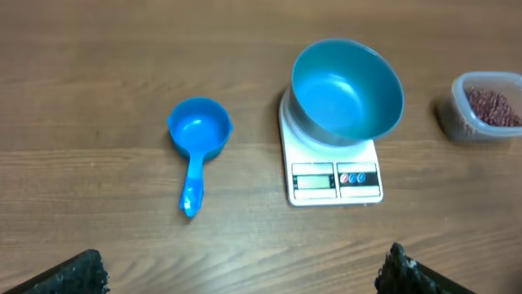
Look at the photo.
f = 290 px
[request] I need the approach-axis distance from the fingertips to the white scale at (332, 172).
[reply] about 0.330 m
[request] I need the approach-axis distance from the fingertips to the small blue scoop at (200, 125).
[reply] about 0.363 m
[request] Relative to where the hand is now, is the white scale left or right?
[reply] right
